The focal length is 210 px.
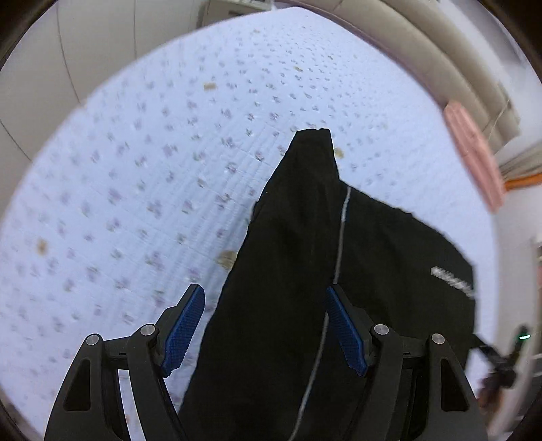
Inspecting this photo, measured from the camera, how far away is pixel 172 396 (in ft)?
0.48

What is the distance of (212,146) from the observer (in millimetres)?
235

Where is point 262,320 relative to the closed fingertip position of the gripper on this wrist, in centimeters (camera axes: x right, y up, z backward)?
(-0.3, -3.5, -1.9)

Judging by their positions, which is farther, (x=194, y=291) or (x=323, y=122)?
(x=323, y=122)

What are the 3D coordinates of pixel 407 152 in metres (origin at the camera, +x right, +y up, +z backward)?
(0.339, 0.188, -0.397)

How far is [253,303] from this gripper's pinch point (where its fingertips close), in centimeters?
3.3

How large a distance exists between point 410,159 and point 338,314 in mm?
476

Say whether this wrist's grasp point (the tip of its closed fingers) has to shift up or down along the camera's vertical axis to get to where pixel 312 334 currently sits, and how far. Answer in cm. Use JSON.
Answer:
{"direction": "down", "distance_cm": 5.3}

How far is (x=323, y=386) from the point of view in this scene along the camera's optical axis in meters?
0.14

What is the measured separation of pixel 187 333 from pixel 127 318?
0.13 metres

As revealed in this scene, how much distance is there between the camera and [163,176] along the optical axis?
0.21 m

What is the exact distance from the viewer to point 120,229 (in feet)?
0.58

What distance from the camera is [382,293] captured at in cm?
19.1

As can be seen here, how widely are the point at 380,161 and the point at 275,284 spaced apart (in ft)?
1.05

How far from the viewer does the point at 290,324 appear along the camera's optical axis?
0.511 feet

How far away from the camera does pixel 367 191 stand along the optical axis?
29.9cm

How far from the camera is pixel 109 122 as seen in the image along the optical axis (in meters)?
0.20

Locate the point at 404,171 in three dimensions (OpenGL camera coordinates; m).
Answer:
(0.293, 0.124, -0.363)

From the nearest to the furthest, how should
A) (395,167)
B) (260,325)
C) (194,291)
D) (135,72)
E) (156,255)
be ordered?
(194,291) < (260,325) < (156,255) < (135,72) < (395,167)

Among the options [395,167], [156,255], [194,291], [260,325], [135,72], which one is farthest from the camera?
[395,167]

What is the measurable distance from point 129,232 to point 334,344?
22.3cm

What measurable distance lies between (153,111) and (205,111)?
0.242 ft

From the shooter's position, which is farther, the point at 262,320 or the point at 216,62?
the point at 216,62

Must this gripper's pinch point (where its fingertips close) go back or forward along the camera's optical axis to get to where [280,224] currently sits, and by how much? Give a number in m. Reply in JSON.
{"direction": "forward", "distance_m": 0.052}

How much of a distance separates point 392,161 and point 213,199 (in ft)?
1.18

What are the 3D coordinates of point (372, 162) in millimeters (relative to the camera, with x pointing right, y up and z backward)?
(190, 121, -327)
